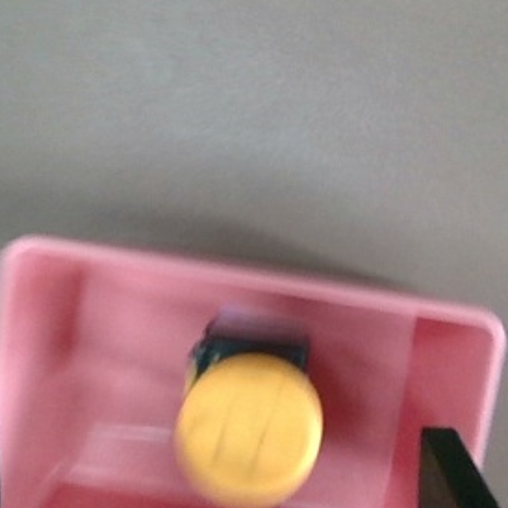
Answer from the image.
| the yellow button width across (cm) | 4 |
| lens-to-box distance (cm) | 24 |
| Euclidean distance the box @ x=45, y=349 to the yellow button @ x=249, y=431 (cm) | 8 |
